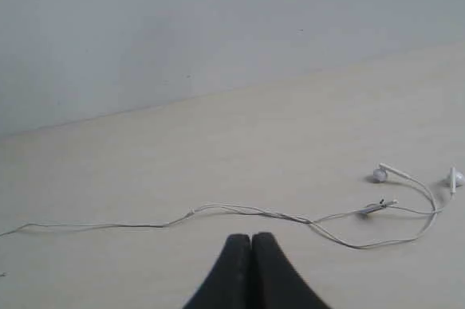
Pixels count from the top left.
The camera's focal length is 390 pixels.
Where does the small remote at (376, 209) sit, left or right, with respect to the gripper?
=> right
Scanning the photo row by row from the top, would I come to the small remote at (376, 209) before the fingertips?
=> yes
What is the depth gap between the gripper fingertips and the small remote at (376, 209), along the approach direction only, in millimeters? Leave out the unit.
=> 238
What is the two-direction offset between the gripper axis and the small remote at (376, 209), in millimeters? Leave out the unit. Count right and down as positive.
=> (130, 111)
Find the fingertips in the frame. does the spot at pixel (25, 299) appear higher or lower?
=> lower
